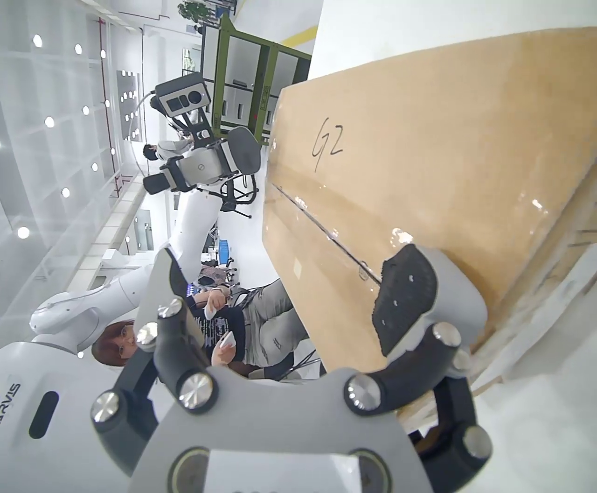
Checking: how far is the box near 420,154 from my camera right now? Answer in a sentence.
The camera depth at the box near 420,154 is 9.9 cm.
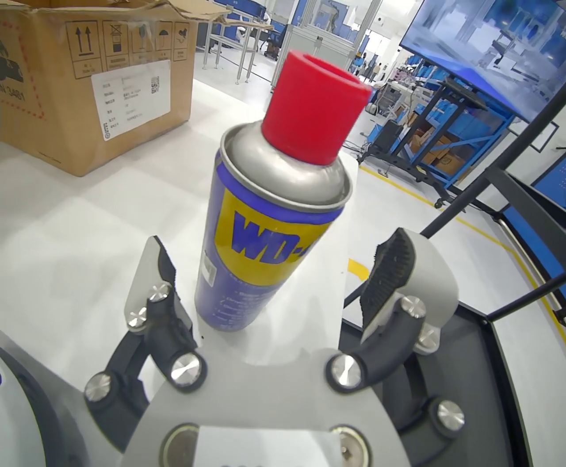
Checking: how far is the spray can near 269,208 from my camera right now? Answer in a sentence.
The camera depth at the spray can near 269,208 is 7.8 cm.
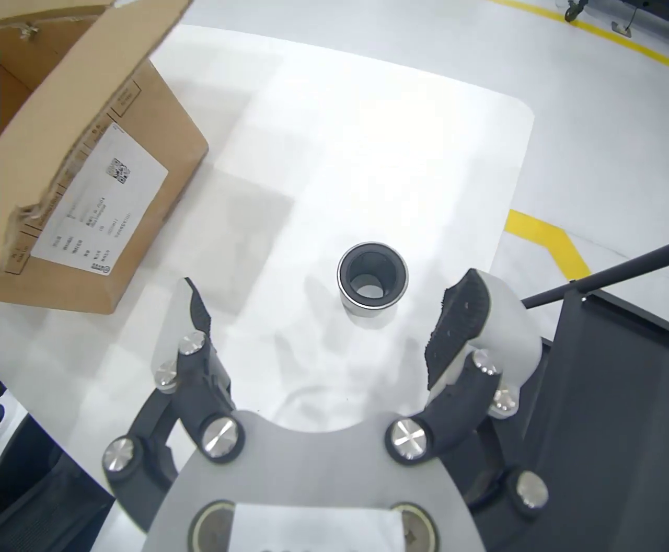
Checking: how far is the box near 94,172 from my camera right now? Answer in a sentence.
The camera depth at the box near 94,172 is 20.3 cm.
